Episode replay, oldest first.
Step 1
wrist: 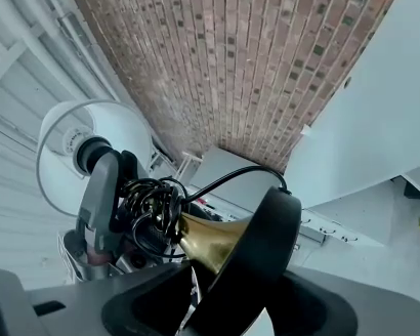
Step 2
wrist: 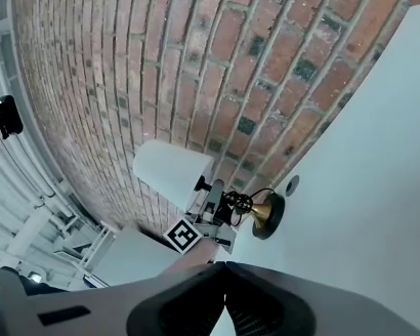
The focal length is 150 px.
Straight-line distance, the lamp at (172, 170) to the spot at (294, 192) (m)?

0.29 metres

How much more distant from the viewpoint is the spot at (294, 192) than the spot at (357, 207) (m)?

0.19 metres

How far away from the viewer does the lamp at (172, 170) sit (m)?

0.35 metres

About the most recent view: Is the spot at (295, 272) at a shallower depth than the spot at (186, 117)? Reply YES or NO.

YES

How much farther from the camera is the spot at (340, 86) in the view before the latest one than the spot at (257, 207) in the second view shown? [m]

0.18 metres

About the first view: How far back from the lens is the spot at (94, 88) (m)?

1.23 metres

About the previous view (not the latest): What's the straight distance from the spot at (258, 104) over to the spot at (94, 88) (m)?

1.46 metres

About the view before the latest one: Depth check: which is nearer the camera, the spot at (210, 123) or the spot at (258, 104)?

The spot at (258, 104)

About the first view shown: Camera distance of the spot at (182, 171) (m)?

2.34 metres

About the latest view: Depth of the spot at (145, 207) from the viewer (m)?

0.97 metres

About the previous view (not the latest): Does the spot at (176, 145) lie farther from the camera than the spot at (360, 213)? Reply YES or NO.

YES

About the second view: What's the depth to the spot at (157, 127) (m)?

0.51 metres

